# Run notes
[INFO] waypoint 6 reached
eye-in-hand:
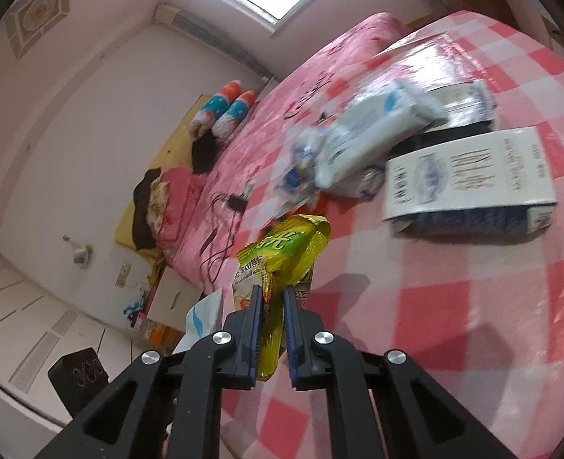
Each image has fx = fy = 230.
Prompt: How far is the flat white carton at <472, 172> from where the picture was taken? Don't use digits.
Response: eleven centimetres

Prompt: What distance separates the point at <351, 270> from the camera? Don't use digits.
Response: twenty centimetres

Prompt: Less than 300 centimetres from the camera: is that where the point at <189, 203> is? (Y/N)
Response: Y

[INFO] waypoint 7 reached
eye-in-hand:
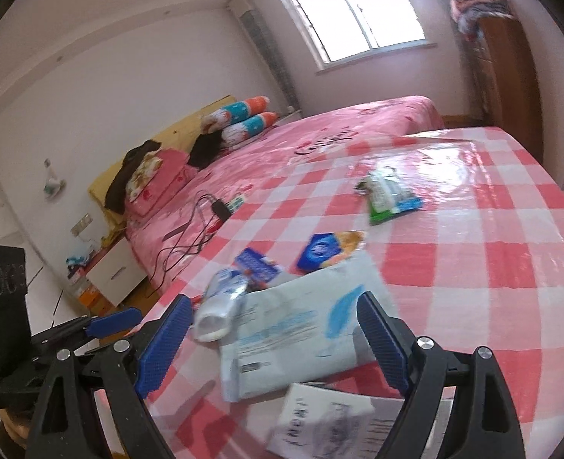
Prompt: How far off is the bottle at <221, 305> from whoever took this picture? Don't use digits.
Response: eighteen centimetres

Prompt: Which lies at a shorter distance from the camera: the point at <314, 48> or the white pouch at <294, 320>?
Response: the white pouch at <294, 320>

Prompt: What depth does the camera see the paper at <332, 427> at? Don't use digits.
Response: ten centimetres

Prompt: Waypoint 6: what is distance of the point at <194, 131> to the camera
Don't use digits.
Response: two hundred three centimetres

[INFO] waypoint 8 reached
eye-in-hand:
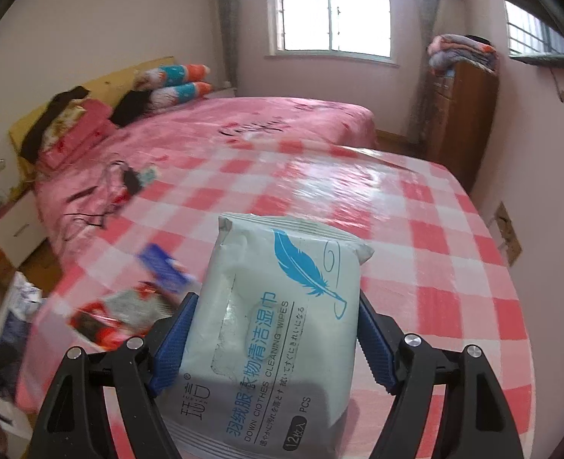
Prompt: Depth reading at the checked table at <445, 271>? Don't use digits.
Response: twenty-two centimetres

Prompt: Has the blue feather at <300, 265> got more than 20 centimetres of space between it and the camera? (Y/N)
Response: N

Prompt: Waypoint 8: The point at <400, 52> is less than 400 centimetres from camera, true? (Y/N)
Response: Y

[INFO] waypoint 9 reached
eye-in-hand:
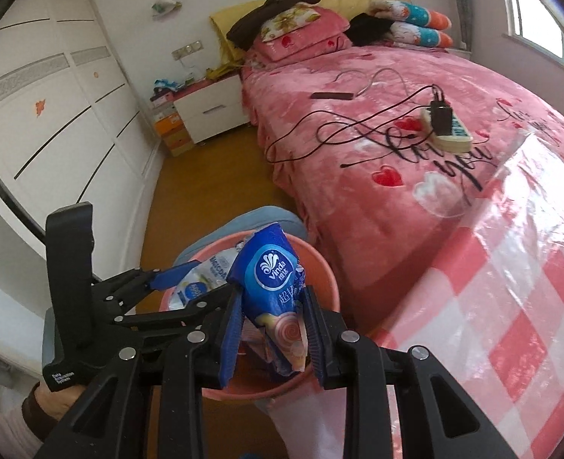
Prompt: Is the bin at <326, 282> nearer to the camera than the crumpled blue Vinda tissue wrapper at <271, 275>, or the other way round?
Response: the crumpled blue Vinda tissue wrapper

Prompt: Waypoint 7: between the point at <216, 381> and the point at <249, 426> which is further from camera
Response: the point at <216, 381>

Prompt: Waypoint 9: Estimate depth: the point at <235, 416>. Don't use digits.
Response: fifty-seven centimetres

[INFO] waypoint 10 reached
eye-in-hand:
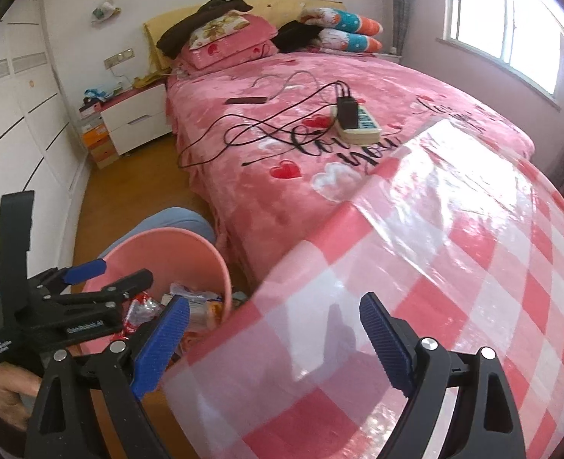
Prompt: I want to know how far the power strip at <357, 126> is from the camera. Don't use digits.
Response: forty-six centimetres

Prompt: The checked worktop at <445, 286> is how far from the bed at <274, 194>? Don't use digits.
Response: twenty-six centimetres

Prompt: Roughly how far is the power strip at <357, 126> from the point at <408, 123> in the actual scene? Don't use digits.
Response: twenty-two centimetres

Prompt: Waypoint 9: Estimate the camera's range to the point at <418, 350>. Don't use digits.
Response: six centimetres

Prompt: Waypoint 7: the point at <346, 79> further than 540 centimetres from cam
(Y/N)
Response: N

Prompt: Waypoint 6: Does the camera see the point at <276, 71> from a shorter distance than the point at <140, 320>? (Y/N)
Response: N

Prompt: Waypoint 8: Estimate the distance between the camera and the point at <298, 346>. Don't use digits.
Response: nine centimetres

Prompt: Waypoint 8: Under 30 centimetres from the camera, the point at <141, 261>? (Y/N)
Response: Y

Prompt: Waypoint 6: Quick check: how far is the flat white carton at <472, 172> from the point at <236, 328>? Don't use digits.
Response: sixteen centimetres

